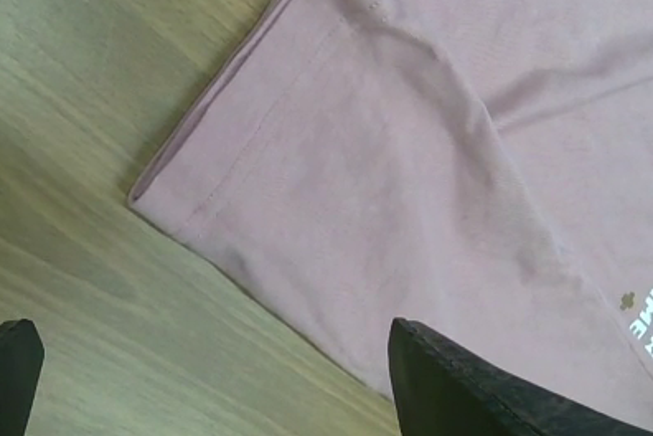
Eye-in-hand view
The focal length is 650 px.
**Is the pink t-shirt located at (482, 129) left or right of the robot hand?
A. left B. right**
B. right

**What is the depth gap between the gripper fingertips and the pink t-shirt, along the approach direction only?
A. 0.071 m B. 0.293 m C. 0.144 m**
C. 0.144 m

